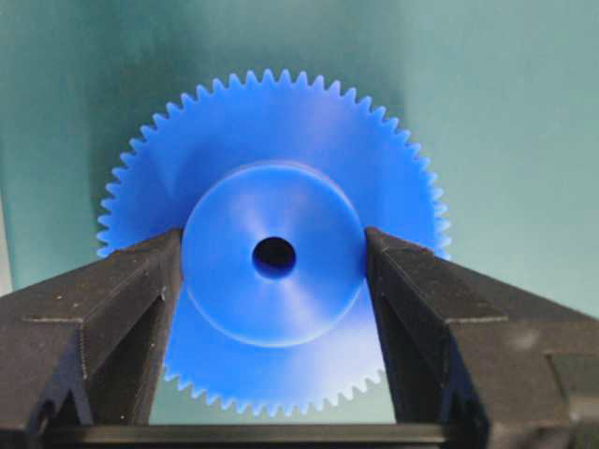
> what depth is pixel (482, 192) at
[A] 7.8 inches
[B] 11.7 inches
A
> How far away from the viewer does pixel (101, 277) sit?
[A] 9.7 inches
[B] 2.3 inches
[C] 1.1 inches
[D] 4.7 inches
D
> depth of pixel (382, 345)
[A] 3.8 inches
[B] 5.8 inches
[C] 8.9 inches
B
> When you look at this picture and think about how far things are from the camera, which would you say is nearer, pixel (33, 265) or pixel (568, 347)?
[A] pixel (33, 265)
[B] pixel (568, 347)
B
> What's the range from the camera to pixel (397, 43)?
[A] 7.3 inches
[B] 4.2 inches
A
